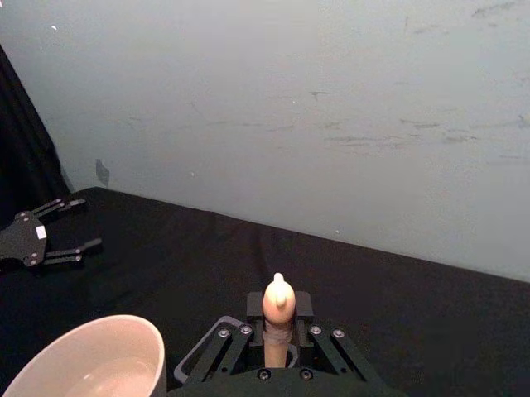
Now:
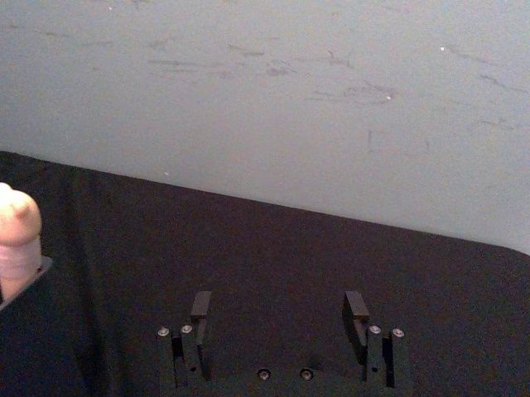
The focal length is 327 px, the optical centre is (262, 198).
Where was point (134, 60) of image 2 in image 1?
[311, 139]
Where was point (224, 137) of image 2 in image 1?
[395, 200]
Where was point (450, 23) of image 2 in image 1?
out of view
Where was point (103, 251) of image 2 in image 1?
hidden
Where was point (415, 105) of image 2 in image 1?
out of view
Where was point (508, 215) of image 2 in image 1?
out of view
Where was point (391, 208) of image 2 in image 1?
out of view
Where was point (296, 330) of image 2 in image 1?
out of view
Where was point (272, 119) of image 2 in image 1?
[448, 183]
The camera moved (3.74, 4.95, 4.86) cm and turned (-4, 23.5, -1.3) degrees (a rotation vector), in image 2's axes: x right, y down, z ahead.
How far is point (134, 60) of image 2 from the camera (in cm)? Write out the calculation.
Match in image 1: (311, 139)
Lens distortion: small
Without the rotation = (311, 139) rotated by (4, -23.5, 1.3) degrees = (176, 113)
Shift in y = 113 − 60 = 53 px
Pixels from centre = 113 − 198 = -85 px
Depth = (focal length × move down − pixels from centre × move ahead) / shift = (327 × 4.95 − (-85) × 4.86) / 53 = (1618.65 − (-413.1)) / 53 = 2031.75 / 53 = 38.3 cm
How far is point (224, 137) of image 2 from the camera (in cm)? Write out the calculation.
Match in image 1: (395, 200)
Lens distortion: small
Without the rotation = (395, 200) rotated by (4, -23.5, 1.3) degrees = (254, 179)
Shift in y = 179 − 137 = 42 px
Pixels from centre = 179 − 198 = -19 px
Depth = (focal length × move down − pixels from centre × move ahead) / shift = (327 × 4.95 − (-19) × 4.86) / 42 = (1618.65 − (-92.34)) / 42 = 1710.99 / 42 = 40.7 cm
